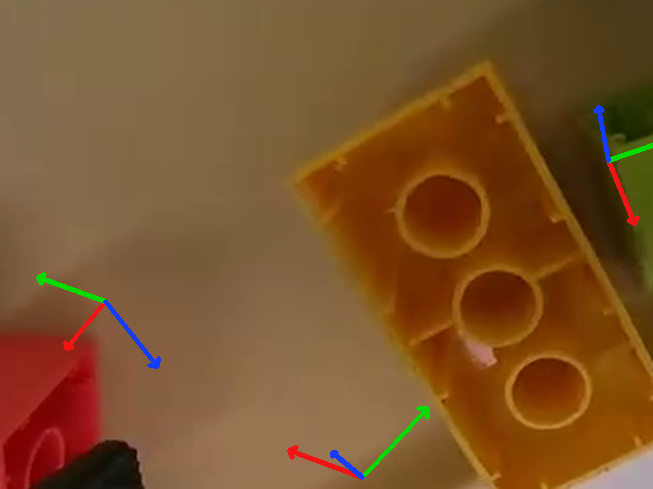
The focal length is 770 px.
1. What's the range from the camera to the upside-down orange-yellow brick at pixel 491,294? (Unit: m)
Approx. 0.114m
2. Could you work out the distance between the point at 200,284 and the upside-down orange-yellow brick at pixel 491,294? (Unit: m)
Approx. 0.054m
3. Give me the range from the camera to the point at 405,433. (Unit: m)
Approx. 0.144m
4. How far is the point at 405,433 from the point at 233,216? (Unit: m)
Approx. 0.051m
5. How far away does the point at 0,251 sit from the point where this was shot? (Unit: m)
Approx. 0.144m
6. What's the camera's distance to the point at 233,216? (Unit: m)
Approx. 0.136m
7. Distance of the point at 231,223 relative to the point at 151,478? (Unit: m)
Approx. 0.054m
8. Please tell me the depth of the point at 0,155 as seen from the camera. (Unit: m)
Approx. 0.138m
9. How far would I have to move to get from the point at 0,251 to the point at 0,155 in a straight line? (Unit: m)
Approx. 0.018m
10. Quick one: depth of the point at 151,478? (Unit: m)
Approx. 0.155m
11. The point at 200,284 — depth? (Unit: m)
Approx. 0.141m
